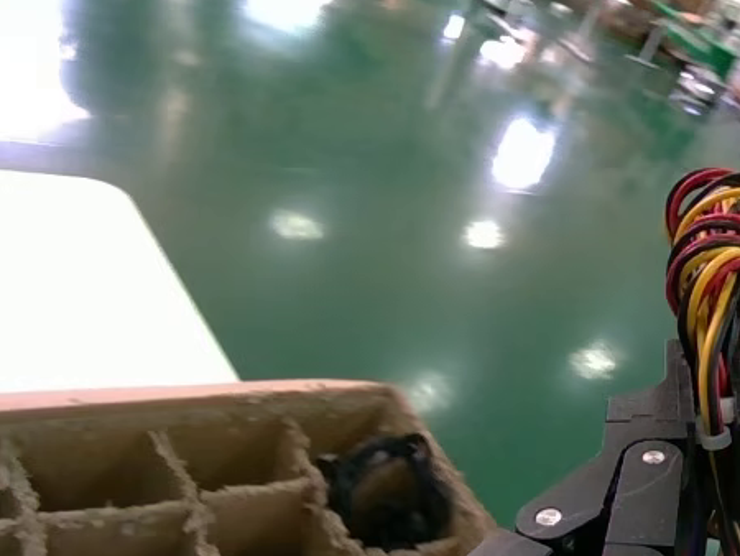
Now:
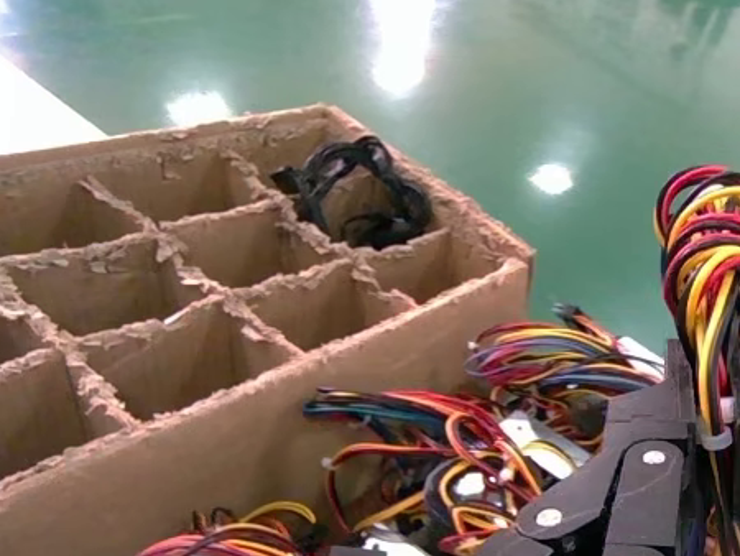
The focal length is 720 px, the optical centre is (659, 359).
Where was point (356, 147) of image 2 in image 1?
[403, 442]
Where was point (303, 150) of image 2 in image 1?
[355, 426]
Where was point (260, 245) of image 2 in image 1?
[281, 529]
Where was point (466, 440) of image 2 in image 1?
out of view
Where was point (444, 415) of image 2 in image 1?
out of view
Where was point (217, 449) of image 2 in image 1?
out of view
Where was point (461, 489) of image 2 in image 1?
out of view
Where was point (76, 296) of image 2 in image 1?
out of view
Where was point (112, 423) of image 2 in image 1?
out of view
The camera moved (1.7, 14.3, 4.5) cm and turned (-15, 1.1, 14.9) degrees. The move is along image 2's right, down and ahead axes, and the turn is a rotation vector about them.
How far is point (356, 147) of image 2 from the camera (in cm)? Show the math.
Same point in image 1: (403, 442)
Lens distortion: small
Corrected for the turn = (403, 442) rotated by (15, -1.1, -14.9) degrees = (395, 320)
Shift in y = 320 − 147 = 173 px
Pixels from centre = 320 − 359 = -39 px
Depth = (focal length × move down − pixels from centre × move ahead) ÷ shift = (720 × 14.3 − (-39) × 4.5) ÷ 173 = (10296 − (-175.5)) ÷ 173 = 10471.5 ÷ 173 = 60.5 cm
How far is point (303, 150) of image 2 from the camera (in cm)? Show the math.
Same point in image 1: (355, 426)
Lens distortion: small
Corrected for the turn = (355, 426) rotated by (15, -1.1, -14.9) degrees = (343, 317)
Shift in y = 317 − 150 = 167 px
Pixels from centre = 317 − 359 = -42 px
Depth = (focal length × move down − pixels from centre × move ahead) ÷ shift = (720 × 14.3 − (-42) × 4.5) ÷ 167 = (10296 − (-189)) ÷ 167 = 10485 ÷ 167 = 62.8 cm
